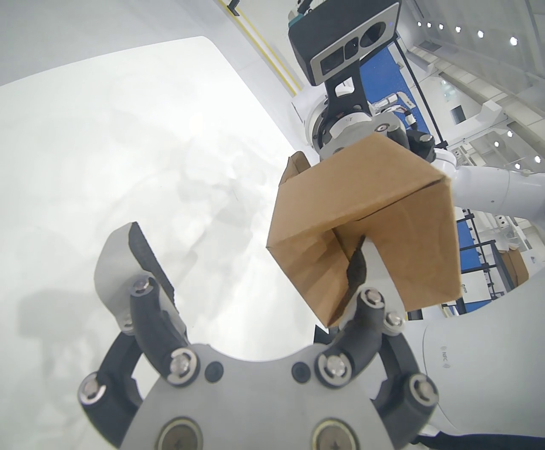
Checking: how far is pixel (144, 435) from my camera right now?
43 mm.

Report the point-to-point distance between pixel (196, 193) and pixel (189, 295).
155 mm.

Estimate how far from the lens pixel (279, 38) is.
2297 mm.

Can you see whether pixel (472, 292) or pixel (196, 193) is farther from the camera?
Pixel (472, 292).

